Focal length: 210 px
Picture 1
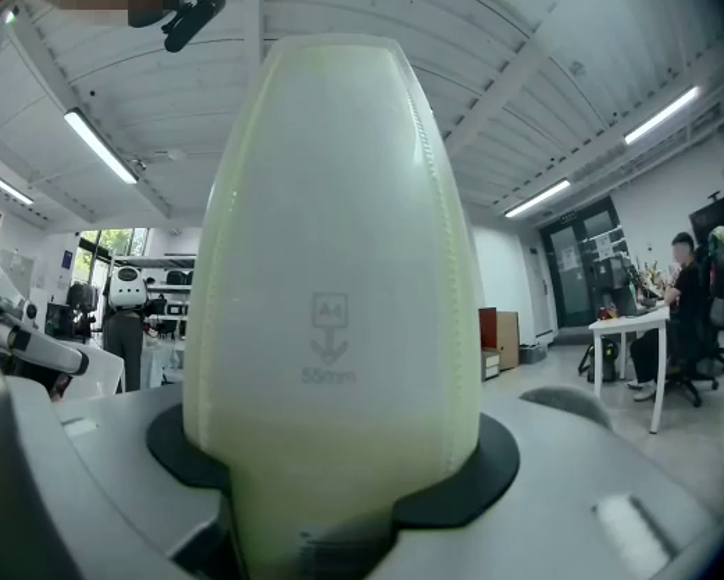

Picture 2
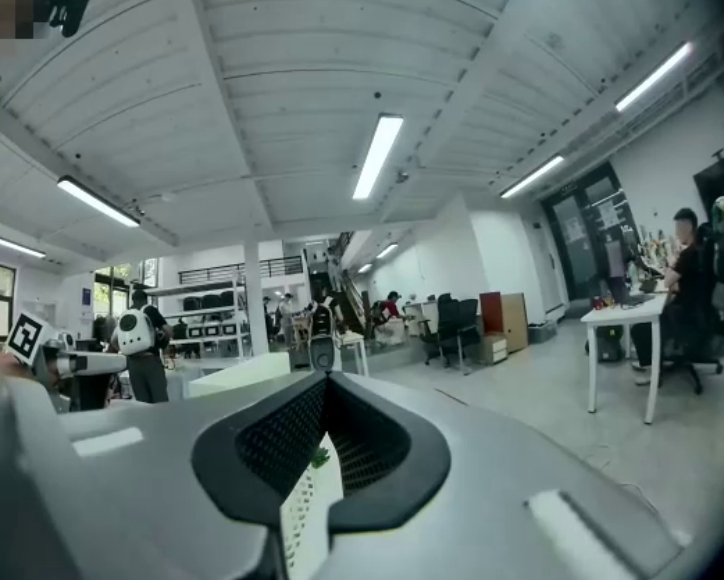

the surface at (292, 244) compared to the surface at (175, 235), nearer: the surface at (175, 235)
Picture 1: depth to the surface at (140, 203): 2.16 m
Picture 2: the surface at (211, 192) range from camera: 2.10 m
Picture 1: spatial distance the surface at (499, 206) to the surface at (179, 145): 5.05 m
